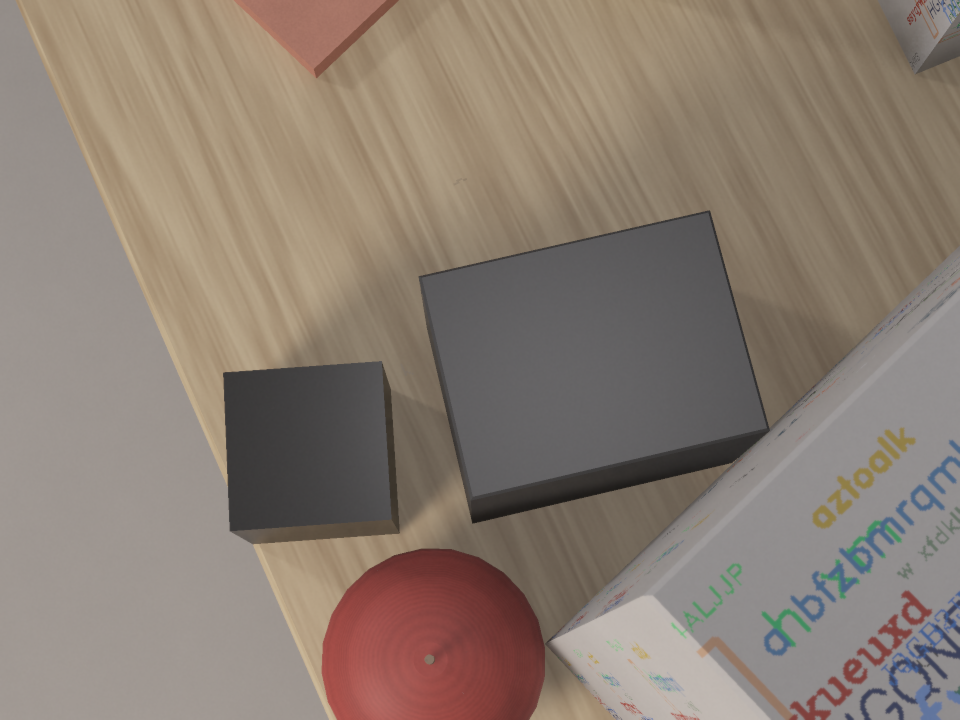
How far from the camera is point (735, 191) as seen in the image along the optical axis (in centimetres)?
51.1

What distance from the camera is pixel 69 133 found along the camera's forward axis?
1223 millimetres

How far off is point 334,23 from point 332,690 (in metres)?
0.21

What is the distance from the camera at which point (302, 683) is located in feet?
3.75

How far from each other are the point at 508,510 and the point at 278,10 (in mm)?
179

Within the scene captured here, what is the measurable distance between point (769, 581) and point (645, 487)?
307 millimetres

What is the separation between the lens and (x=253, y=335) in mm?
502

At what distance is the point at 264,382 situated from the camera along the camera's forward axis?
17.82 inches

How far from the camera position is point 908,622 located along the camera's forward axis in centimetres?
18.5

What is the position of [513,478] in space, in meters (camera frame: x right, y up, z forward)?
(0.009, -0.032, 0.424)

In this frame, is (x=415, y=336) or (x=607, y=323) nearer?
(x=607, y=323)

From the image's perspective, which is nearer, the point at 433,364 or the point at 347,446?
the point at 347,446

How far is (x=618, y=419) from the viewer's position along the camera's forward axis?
427mm

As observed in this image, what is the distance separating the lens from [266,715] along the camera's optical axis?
3.732 ft

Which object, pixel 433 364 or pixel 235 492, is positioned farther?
pixel 433 364

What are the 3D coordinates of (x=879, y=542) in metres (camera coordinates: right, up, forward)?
(0.047, -0.022, 0.187)
